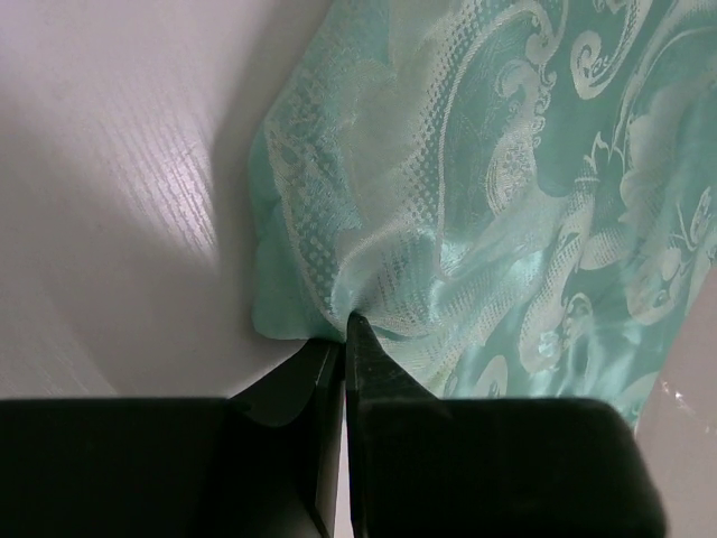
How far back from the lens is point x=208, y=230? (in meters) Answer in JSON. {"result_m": 0.114}
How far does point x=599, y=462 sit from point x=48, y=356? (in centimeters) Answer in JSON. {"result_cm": 11.1}
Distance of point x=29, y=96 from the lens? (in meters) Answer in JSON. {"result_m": 0.083}
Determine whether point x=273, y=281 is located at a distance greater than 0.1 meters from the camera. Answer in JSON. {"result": true}
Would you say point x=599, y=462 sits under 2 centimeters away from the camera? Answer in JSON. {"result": false}
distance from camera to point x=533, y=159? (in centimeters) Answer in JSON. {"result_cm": 16.6}
